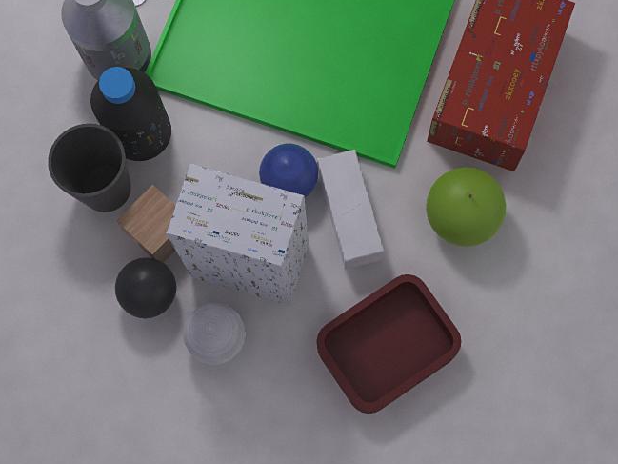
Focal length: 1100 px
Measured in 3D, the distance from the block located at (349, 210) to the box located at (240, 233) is 17.0 centimetres.
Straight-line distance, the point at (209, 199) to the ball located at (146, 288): 14.1 centimetres.
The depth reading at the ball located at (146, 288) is 99.9 centimetres.
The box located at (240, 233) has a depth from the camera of 89.4 centimetres.
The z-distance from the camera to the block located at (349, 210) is 103.4 centimetres.
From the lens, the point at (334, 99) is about 109.8 centimetres away.
